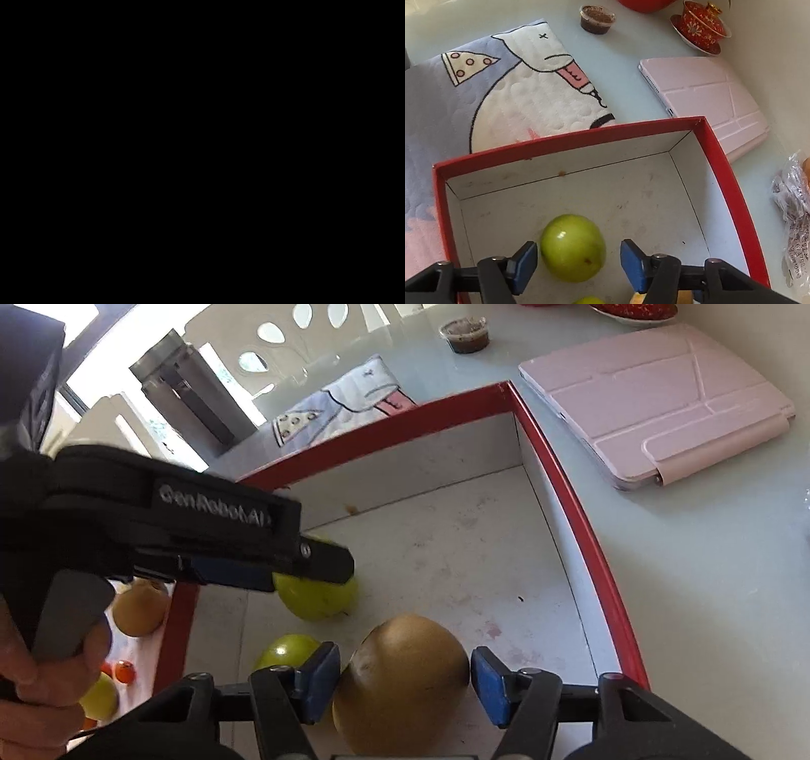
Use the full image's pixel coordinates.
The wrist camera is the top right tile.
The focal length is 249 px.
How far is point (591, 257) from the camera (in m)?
0.160
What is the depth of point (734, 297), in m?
0.060
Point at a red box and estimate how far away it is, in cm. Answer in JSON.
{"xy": [728, 166], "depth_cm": 18.4}
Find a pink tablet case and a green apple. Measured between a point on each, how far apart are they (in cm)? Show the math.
Pink tablet case: pixel (715, 99), depth ≈ 33.2 cm
Green apple: pixel (573, 247), depth ≈ 15.8 cm
Gap in the image plane ≈ 28.1 cm
Depth gap = 33.2 - 15.8 = 17.4 cm
Distance = √(gap in the image plane² + depth gap²) = √(28.1² + 17.4²) = 33.1 cm
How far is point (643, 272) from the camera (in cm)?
10.3
